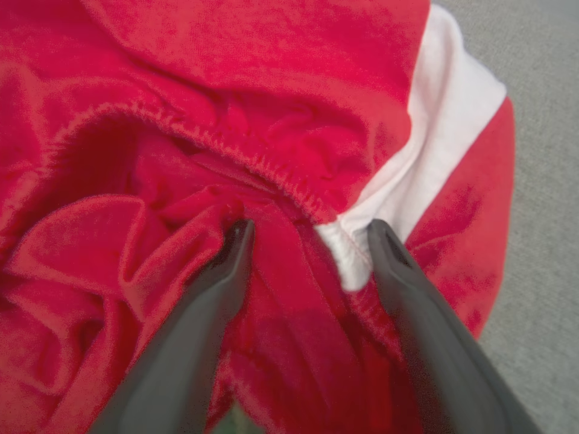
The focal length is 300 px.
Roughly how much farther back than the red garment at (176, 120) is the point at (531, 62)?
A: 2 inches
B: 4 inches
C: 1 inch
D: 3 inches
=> A
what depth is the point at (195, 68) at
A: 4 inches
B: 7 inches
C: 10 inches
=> A
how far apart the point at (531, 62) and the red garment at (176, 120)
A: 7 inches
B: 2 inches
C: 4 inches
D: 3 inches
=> A
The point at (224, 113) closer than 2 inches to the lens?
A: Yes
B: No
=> B
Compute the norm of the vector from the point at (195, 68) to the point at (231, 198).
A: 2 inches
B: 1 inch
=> A
